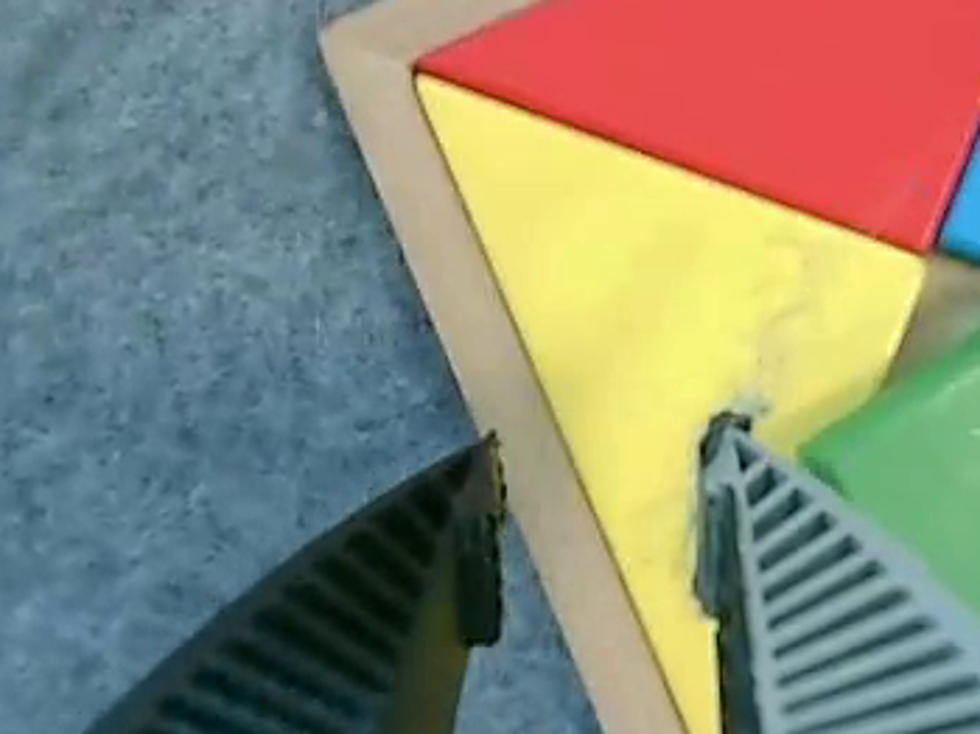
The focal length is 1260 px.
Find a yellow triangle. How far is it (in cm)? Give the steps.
Position in the image: (676, 301)
Endpoints: (563, 431), (919, 281)
Apparent span = √((919 − 563)² + (431 − 281)²) = 386 px
Actual span ≈ 4.5 cm
Distance from the camera = focal length × actual span ÷ apparent span = 1260 × 4.5 ÷ 386 = 14.7 cm
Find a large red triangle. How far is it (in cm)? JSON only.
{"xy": [802, 51], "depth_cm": 15.1}
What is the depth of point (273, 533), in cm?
16.6
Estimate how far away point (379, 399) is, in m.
0.165
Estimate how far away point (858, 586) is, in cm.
10.0
